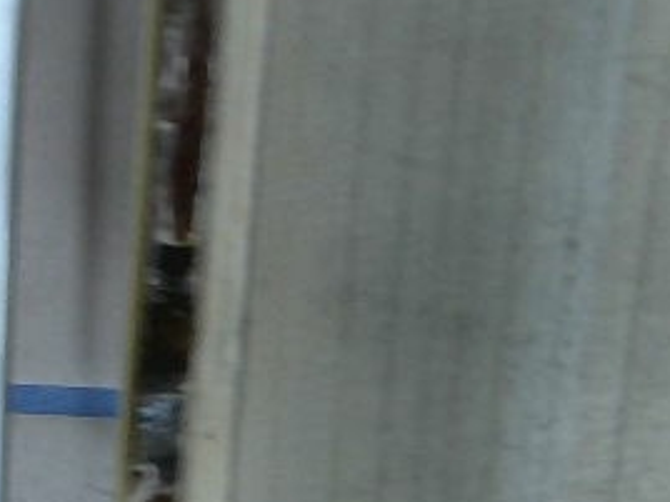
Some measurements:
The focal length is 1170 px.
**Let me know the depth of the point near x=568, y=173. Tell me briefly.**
Roughly 0.257 meters from the viewpoint.

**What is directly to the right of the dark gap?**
A pale cream edge

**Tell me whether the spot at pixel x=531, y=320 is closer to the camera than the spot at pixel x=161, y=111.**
No

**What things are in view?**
Greyish panel, pale edge, dark gap, blue strip

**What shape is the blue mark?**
A rectangular strip

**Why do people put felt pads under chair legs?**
Felt pads help keep chair legs from scratching the floor.

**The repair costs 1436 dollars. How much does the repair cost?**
1436 dollars

